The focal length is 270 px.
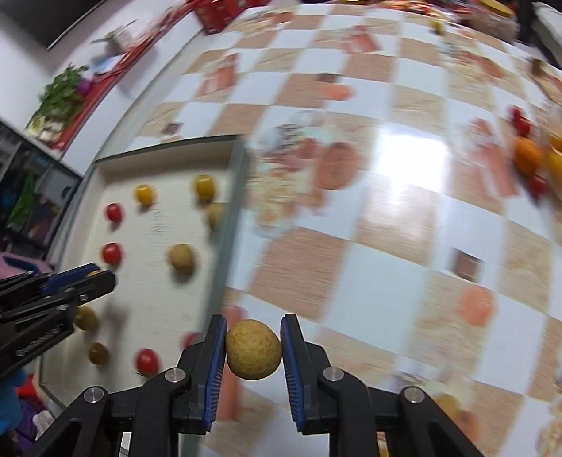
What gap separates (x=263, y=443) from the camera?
0.15 m

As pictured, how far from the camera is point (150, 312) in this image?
8.49 inches

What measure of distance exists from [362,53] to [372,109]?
0.387 ft

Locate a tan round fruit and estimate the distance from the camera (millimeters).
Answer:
(254, 349), 96 millimeters

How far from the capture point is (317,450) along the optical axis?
0.14 m

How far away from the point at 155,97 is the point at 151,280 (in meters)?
1.61

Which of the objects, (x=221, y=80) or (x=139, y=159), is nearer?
(x=139, y=159)

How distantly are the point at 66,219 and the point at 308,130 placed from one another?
1525mm

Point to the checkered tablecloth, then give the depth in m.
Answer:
(391,218), 0.203 m

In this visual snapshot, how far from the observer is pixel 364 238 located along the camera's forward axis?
7.94 inches

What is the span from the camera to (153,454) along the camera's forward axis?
0.04 m

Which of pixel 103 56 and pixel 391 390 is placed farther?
pixel 103 56

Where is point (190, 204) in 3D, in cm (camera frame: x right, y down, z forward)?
(-8.6, -2.4, 25.2)

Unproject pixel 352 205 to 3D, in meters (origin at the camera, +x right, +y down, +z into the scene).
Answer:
(0.058, -0.019, 0.216)

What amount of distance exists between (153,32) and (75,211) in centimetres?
174.8

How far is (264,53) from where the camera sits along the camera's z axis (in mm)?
345

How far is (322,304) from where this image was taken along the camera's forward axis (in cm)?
19.0

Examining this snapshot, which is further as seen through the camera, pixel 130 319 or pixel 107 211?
pixel 107 211

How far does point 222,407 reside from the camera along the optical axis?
0.17 metres
